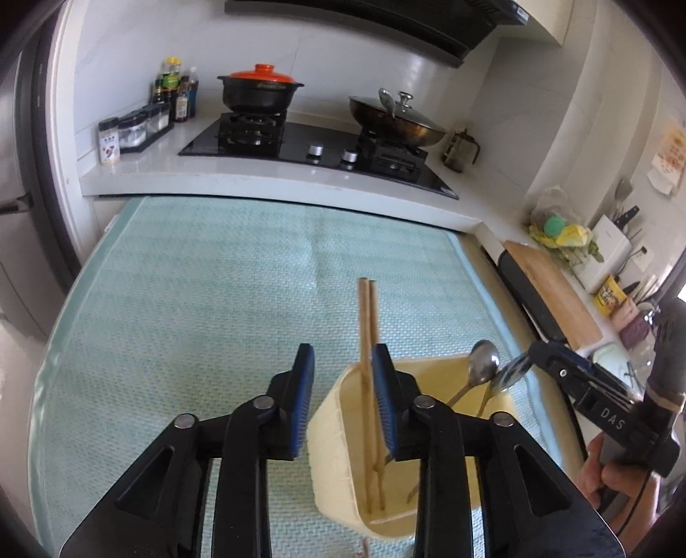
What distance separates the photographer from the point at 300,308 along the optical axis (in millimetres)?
358

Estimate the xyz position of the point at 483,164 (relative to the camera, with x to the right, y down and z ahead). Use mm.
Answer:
(566, -474, 863)

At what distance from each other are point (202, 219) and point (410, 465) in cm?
49.4

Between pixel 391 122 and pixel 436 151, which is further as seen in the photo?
pixel 436 151

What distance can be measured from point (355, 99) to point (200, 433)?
80.5 centimetres

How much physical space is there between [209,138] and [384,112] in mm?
460

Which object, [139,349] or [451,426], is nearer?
[451,426]

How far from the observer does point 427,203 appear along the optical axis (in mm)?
589

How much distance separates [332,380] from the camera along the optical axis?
0.30 meters

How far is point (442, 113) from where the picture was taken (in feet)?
2.97

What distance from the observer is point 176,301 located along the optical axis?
0.997ft

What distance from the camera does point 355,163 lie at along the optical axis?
24.96 inches

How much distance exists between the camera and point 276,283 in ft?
1.23

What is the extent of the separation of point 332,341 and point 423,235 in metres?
0.36

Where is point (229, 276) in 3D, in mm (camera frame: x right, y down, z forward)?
(-162, -11, 359)

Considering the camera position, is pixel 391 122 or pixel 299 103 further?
pixel 299 103

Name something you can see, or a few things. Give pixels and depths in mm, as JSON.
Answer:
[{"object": "green woven mat", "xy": [215, 301], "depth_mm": 324}, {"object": "lidded wok", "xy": [395, 120], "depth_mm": 582}, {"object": "cream plastic utensil holder", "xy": [343, 451], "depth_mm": 133}]

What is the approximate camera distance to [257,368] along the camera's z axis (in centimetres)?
28.1
